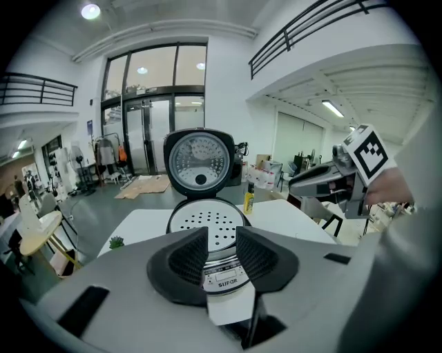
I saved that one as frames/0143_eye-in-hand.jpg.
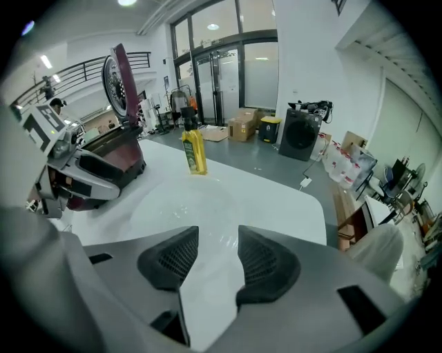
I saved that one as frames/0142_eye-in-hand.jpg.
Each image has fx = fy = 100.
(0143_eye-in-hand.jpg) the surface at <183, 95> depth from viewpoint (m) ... 2.5
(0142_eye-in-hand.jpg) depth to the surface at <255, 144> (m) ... 2.2
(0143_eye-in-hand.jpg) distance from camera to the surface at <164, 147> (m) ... 0.3
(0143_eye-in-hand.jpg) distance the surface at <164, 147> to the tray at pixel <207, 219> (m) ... 0.3
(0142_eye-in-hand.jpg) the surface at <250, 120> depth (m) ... 2.1
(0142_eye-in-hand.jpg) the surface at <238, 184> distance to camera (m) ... 0.3
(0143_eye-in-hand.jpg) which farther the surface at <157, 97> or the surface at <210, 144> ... surface at <157, 97>
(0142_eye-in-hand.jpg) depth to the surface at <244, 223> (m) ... 0.2
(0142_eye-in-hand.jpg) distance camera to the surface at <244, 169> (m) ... 1.6
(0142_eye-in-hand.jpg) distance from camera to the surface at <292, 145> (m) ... 1.6
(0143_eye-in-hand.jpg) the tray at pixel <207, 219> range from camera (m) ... 0.4
